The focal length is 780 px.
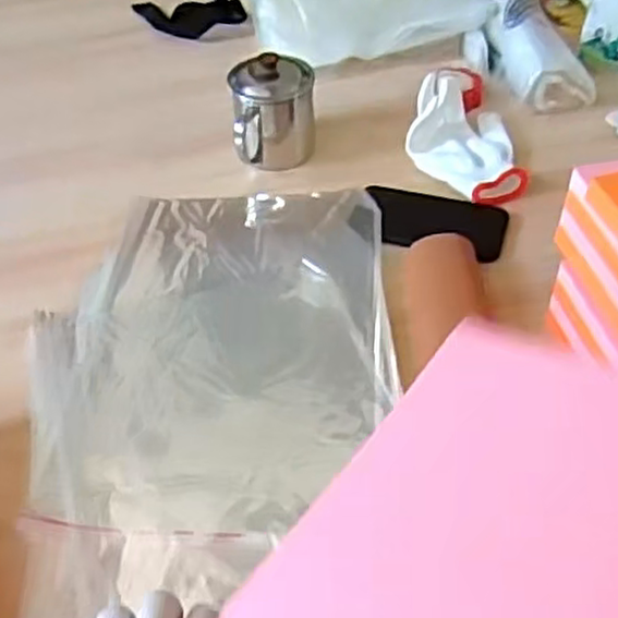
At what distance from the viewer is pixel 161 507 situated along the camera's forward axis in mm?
571

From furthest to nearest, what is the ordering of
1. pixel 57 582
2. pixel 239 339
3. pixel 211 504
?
1. pixel 239 339
2. pixel 211 504
3. pixel 57 582

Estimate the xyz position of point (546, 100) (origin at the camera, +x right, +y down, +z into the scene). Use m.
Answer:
(0.265, -0.232, 0.879)

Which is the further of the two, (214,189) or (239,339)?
(214,189)

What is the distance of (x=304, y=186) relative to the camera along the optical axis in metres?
0.85

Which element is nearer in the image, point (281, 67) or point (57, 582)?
point (57, 582)

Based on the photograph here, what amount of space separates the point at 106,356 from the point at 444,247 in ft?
1.03

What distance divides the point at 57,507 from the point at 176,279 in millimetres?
238

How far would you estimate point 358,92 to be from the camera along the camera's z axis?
982 mm

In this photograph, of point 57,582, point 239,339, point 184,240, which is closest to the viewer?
point 57,582

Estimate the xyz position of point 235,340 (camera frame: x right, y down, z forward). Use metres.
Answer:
(-0.063, 0.027, 0.673)

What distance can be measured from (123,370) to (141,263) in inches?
4.93

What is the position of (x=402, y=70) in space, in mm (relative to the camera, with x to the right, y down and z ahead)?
(115, -294, 971)

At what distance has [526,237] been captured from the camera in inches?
29.53

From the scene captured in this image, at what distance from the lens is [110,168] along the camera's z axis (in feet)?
2.82

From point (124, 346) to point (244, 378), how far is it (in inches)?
4.18

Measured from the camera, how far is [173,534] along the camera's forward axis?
21.87 inches

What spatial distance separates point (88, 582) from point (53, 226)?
411 mm

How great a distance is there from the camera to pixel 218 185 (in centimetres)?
86.4

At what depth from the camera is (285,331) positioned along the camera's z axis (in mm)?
678

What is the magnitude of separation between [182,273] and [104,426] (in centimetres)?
17.3

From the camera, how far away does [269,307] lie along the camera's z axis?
2.280 ft

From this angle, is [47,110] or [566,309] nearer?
[566,309]
